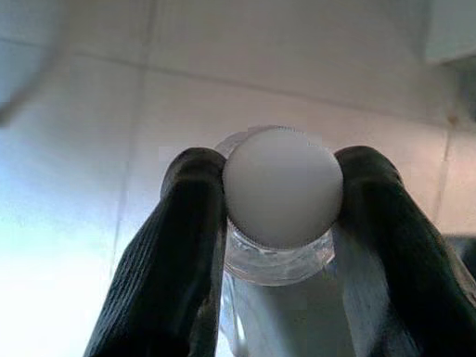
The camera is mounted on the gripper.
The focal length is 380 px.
### Looking at the white round cap, how wide is it?
Approx. 1.0 inches.

### Work out how far the white round cap is from the camera's viewpoint.
Approx. 3.3 inches.

